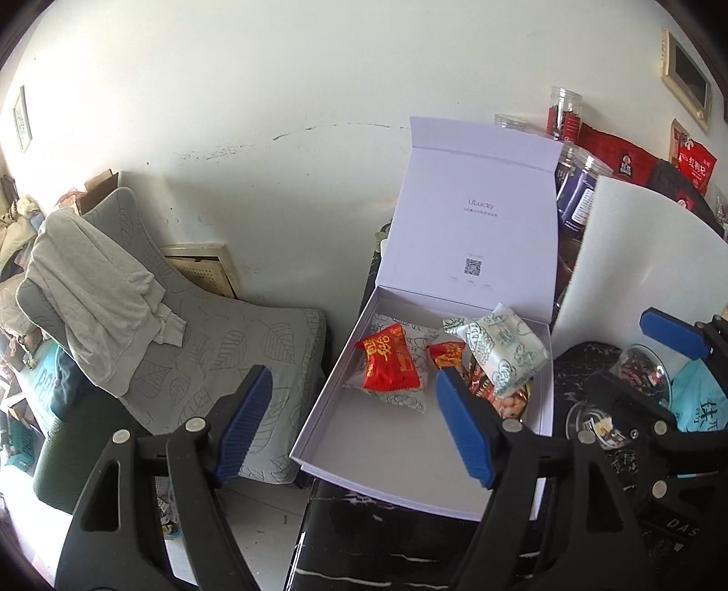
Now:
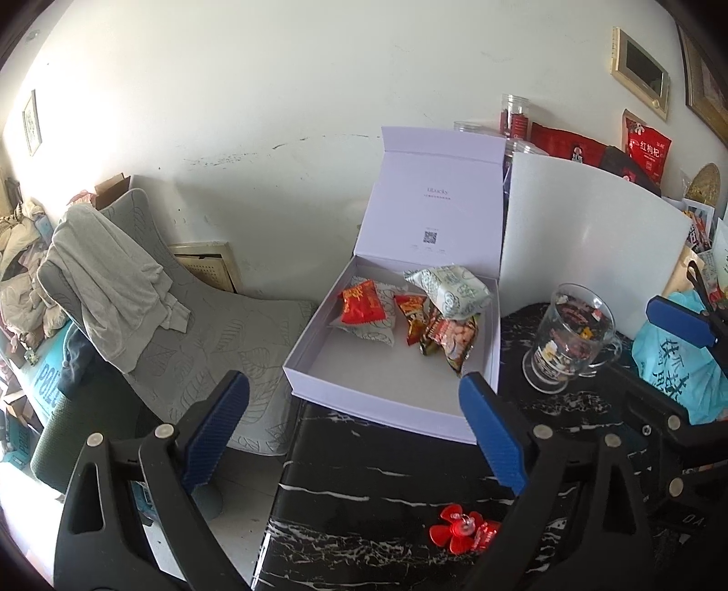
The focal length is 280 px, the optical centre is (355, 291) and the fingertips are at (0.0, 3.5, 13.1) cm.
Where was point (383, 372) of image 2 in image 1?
[411, 450]
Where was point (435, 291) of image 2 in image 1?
[486, 354]
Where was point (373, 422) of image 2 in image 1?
[399, 505]
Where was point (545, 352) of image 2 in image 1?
[599, 426]
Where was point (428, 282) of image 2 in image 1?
[477, 340]
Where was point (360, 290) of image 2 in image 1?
[387, 344]
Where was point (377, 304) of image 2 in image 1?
[409, 365]
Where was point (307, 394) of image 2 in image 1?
[319, 474]
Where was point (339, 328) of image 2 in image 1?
[358, 389]
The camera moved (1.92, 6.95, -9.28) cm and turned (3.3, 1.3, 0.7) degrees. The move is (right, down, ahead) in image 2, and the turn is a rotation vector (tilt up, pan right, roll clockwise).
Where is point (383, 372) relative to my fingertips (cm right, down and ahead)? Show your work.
Same point in image 1: (411, 450)
Lens distortion: too large to triangulate
Depth by eye: about 33.6 cm
Right of the camera: about 3.4 cm
Down from the camera: about 10.0 cm
Offset = (right, down, depth) - fingertips = (3.4, 10.0, 33.6) - (0.0, 3.5, 13.1) = (3.4, 6.5, 20.5) cm
Would the fingertips close on that exact spot? no
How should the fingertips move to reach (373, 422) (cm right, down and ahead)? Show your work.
Same point in image 1: (399, 505)
Lens distortion: too large to triangulate
Depth by eye: about 29.1 cm
Right of the camera: about 2.0 cm
Down from the camera: about 14.7 cm
Offset = (right, down, depth) - fingertips = (2.0, 14.7, 29.1) - (0.0, 3.5, 13.1) = (2.0, 11.2, 16.0) cm
Would the fingertips close on that exact spot? no
